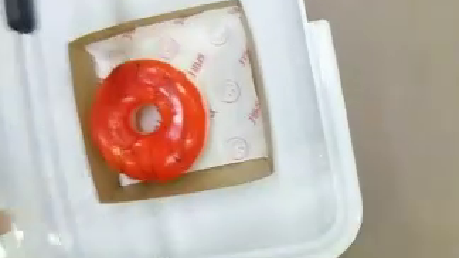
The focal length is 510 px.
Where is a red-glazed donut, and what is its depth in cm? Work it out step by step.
Pixel: (160, 153)
Edges: (131, 176), (168, 65)
Span in pixels = sqrt((168 - 131)**2 + (176 - 65)**2) = 117 px
Actual span ~ 8.6 cm
Distance from the camera = focal length * actual span / span in pixels = 510 * 8.6 / 117 = 37.5 cm
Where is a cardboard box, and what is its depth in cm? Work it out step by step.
Pixel: (201, 180)
Edges: (79, 123), (263, 86)
Span in pixels = sqrt((263 - 79)**2 + (123 - 86)**2) = 188 px
Actual span ~ 14.6 cm
Distance from the camera = focal length * actual span / span in pixels = 510 * 14.6 / 188 = 39.6 cm
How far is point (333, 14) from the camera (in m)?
0.388
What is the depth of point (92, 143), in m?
0.384
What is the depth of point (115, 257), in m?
0.410
